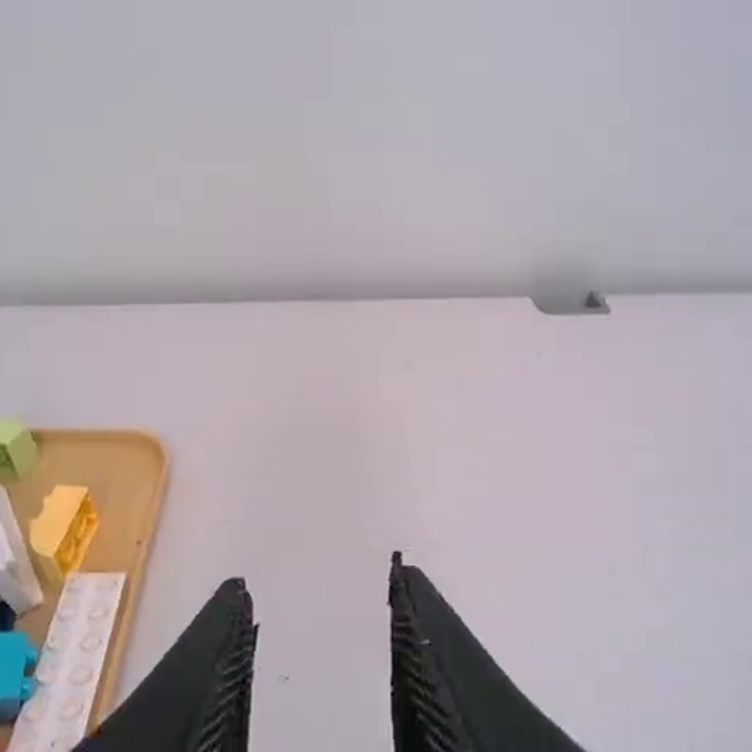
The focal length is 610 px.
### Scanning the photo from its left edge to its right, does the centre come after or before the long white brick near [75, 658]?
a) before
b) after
b

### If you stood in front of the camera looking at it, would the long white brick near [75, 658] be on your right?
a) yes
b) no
a

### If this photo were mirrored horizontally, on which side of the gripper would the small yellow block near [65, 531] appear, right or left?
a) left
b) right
b

